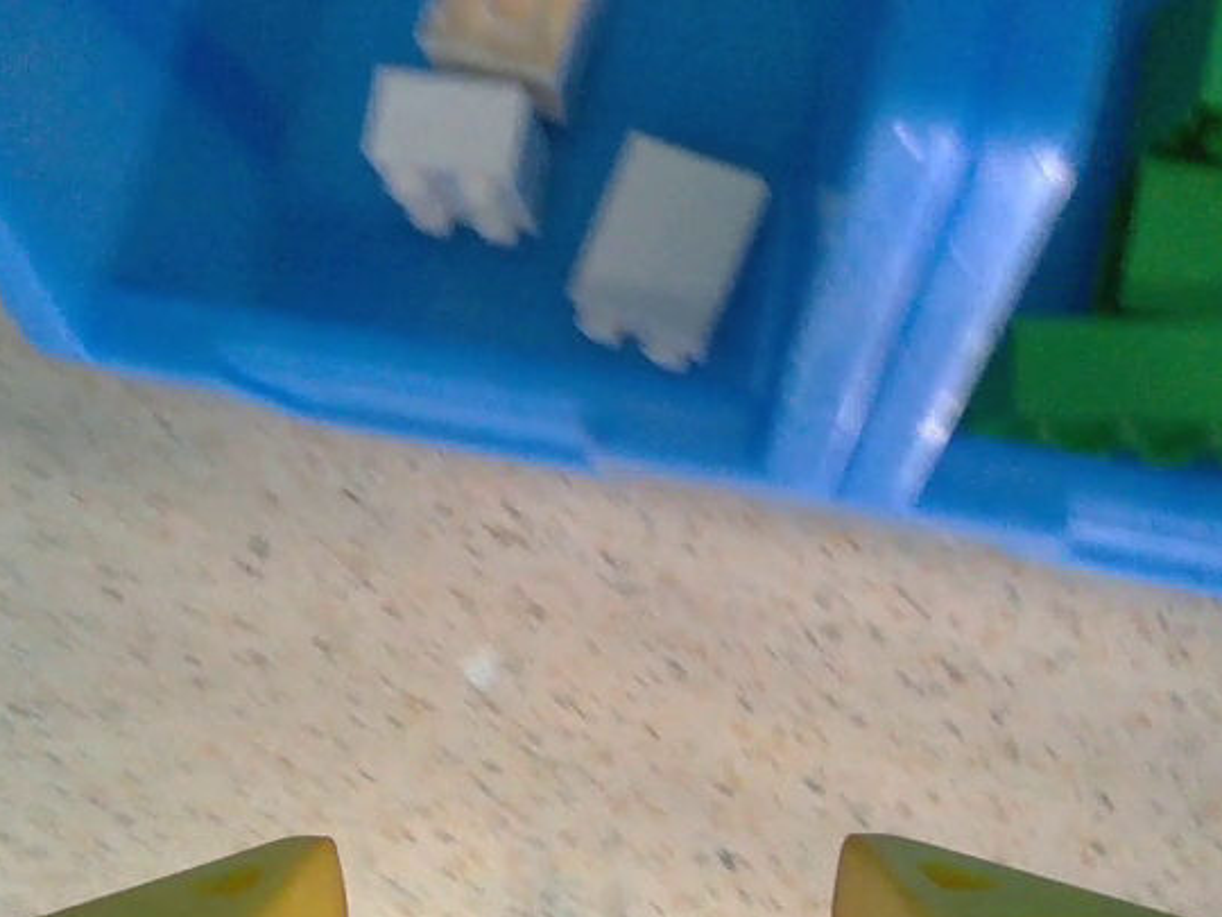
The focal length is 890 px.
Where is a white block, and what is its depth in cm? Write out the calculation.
Pixel: (670, 236)
Edges: (630, 335), (703, 157)
Apparent span = sqrt((703 - 630)^2 + (335 - 157)^2) = 192 px
Actual span: about 4.0 cm
Depth = focal length * actual span / apparent span = 890 * 4.0 / 192 = 18.5 cm
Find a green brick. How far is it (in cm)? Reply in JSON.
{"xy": [1214, 232], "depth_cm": 17.5}
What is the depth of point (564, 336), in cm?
21.0
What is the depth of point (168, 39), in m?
0.176
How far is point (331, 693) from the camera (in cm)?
21.7
